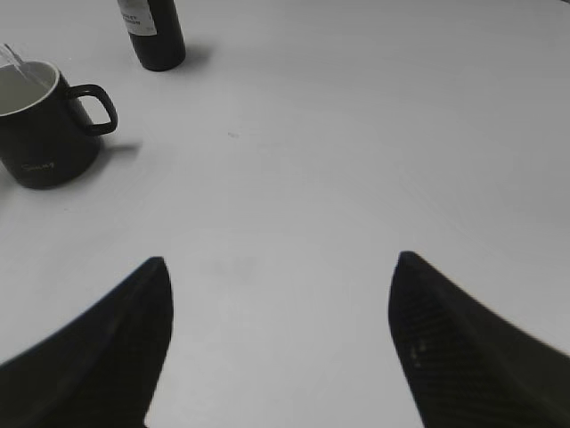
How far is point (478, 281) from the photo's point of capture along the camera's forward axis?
0.34m

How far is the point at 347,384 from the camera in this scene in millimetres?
299

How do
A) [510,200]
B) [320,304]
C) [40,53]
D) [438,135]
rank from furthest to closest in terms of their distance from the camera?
[40,53]
[438,135]
[510,200]
[320,304]

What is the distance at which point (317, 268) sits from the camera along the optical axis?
355 mm

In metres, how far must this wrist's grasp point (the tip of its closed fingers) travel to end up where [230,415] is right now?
0.21

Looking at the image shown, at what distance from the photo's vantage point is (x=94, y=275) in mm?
362

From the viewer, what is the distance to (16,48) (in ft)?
1.90

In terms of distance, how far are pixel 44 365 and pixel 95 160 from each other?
0.41 meters

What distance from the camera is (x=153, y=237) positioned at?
0.38 meters

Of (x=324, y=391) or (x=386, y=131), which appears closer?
(x=324, y=391)

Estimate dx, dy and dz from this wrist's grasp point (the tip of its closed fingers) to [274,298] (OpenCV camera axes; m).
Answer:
(-0.008, 0.053, 0.219)

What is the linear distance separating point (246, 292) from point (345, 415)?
113 mm

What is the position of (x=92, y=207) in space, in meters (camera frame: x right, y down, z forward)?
(-0.180, 0.009, 0.406)

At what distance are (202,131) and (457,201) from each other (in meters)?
0.26

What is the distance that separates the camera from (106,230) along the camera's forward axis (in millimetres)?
389

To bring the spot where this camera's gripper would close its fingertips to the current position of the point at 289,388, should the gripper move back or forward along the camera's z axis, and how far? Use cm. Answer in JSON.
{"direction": "forward", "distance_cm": 17.9}

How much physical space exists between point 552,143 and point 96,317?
18.00 inches

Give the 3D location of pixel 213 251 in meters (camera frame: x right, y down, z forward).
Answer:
(-0.062, 0.045, 0.370)

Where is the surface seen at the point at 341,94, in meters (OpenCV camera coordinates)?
(0.061, -0.116, 0.489)

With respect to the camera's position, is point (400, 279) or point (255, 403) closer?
point (400, 279)

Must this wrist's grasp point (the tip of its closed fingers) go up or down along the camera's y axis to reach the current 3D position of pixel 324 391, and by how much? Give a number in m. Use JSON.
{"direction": "down", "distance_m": 0.106}

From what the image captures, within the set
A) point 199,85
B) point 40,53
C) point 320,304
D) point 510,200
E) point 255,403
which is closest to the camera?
point 255,403

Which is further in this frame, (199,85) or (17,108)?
(199,85)

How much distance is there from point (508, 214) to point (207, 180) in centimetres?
27.2

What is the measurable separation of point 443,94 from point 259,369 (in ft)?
1.14

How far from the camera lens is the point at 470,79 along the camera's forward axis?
49.3 cm

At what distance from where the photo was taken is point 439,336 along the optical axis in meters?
0.09
